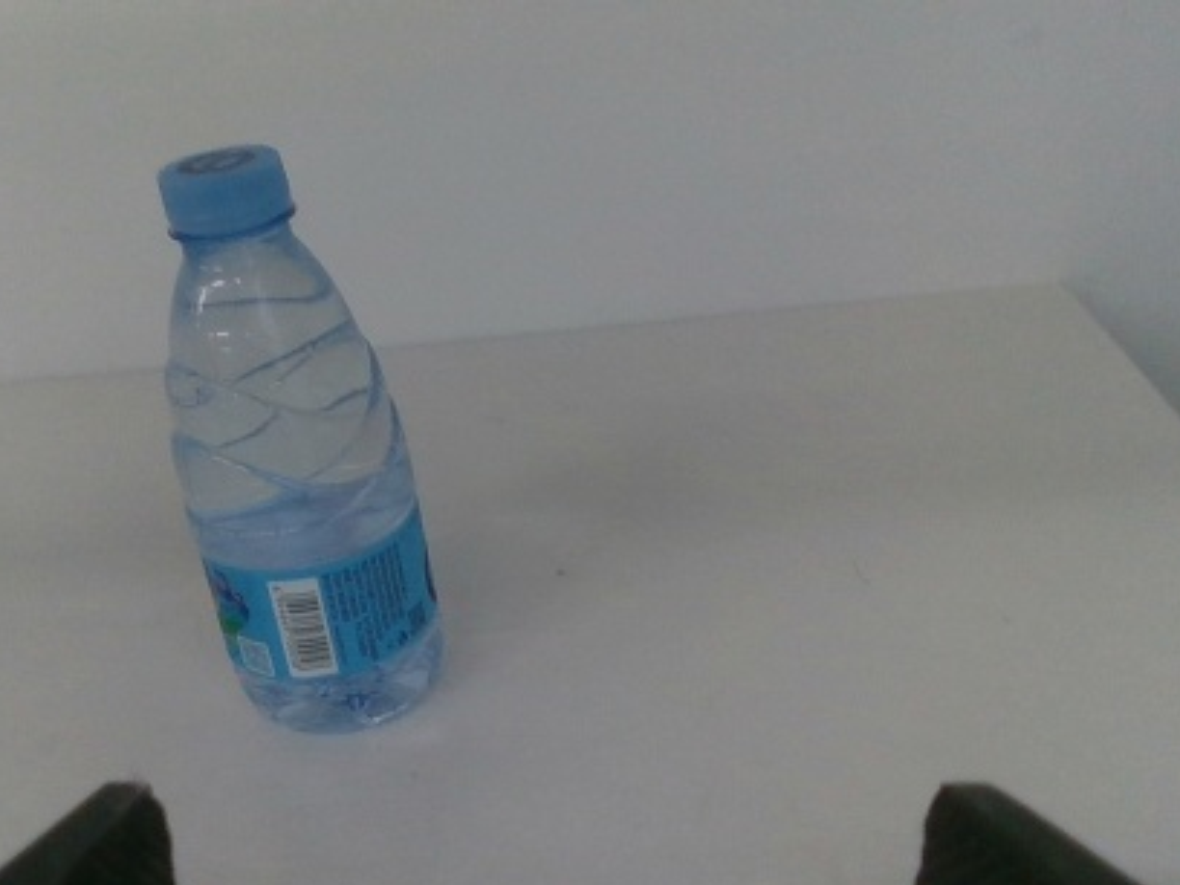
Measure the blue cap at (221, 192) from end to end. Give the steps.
Physical size ≈ 3.0 cm
Opposite edges: (165, 207), (285, 177)
Size in pixels = sqrt((285 - 165)^2 + (207 - 177)^2) = 124 px
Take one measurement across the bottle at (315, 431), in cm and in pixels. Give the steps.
Physical size ≈ 6.0 cm
Opposite edges: (178, 468), (393, 411)
Size in pixels = sqrt((393 - 178)^2 + (468 - 411)^2) = 222 px
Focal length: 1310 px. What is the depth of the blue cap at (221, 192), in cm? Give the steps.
Distance from the camera = focal length * physical size / size in pixels = 1310 * 3.0 / 124 = 31.7 cm
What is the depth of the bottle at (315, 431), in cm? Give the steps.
Distance from the camera = focal length * physical size / size in pixels = 1310 * 6.0 / 222 = 35.4 cm
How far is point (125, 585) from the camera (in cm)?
48.5
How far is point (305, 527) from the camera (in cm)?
34.9
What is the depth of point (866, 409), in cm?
53.4
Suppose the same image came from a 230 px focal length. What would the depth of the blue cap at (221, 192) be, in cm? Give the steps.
Distance from the camera = focal length * physical size / size in pixels = 230 * 3.0 / 124 = 5.6 cm
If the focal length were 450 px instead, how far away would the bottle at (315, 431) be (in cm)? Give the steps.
Distance from the camera = focal length * physical size / size in pixels = 450 * 6.0 / 222 = 12.2 cm
